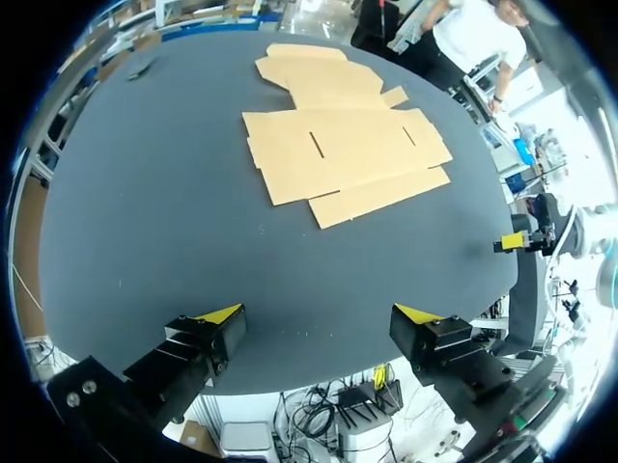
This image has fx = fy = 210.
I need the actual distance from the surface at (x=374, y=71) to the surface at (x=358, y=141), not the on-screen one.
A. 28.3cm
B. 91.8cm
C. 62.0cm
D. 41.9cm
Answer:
A.
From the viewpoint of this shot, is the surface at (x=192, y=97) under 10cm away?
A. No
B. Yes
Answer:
A.
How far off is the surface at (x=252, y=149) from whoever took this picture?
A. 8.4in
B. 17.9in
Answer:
A.
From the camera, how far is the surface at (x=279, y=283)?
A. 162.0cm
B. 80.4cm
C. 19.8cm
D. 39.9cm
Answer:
C.
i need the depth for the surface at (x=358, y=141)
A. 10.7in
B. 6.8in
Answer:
A.
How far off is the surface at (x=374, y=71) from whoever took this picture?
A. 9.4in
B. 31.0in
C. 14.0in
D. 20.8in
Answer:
C.
